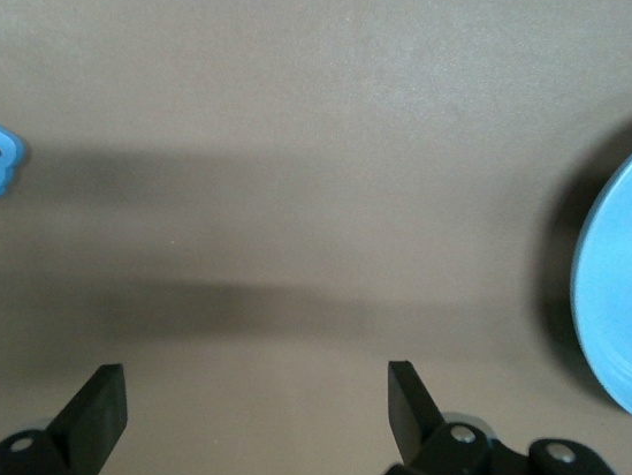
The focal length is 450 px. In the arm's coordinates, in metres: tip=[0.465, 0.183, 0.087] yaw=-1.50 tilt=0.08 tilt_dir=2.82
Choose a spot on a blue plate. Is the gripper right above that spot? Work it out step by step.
Blue plate: pixel (613, 266)
Where the gripper would land: (271, 280)
Error right in the image ≈ 0.188 m
Error up in the image ≈ 0.009 m
Image right, in the arm's axes = (cos(yaw), sin(yaw)) = (cos(-1.50), sin(-1.50)) = (0.071, -0.997)
Image up, in the arm's axes = (-sin(yaw), cos(yaw)) = (0.997, 0.071)
Move = error right × image right + error up × image up = 0.188 × (0.071, -0.997) + 0.009 × (0.997, 0.071) = (0.022, -0.187) m
Goal = tip + move = (0.465, 0.183) + (0.022, -0.187) = (0.487, -0.004) m
Length of the move = √(0.022² + (-0.187)²) = 0.188 m
Lined up (within 0.02 m)? 0.188 ≥ 0.02, so no
